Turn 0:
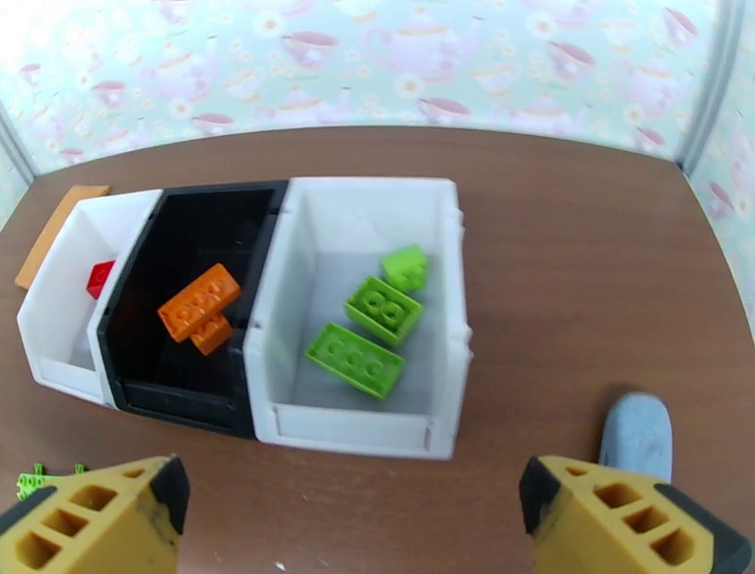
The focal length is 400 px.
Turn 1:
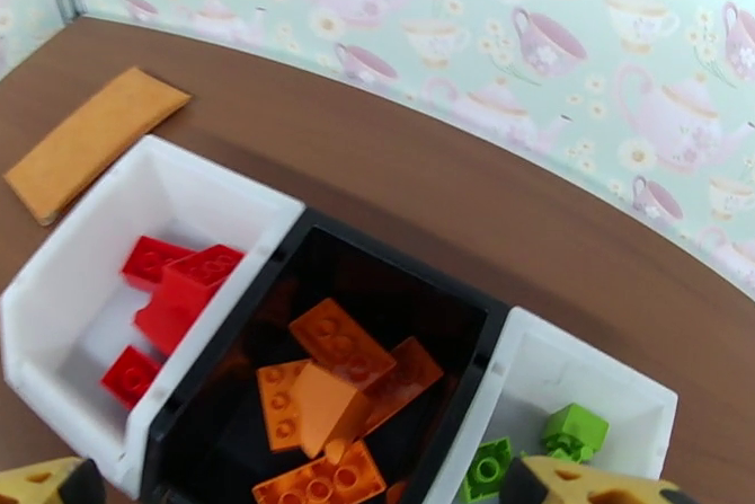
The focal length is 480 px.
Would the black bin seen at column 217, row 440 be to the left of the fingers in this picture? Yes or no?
yes
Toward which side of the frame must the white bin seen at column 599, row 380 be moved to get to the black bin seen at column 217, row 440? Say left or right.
left
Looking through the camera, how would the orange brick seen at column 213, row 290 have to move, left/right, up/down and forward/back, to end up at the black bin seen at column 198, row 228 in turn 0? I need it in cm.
left: 3.3 cm, then up: 5.5 cm, then forward: 3.9 cm
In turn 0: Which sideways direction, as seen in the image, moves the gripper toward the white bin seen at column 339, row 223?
left
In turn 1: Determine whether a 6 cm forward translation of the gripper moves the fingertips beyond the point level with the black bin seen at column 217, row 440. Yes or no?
no
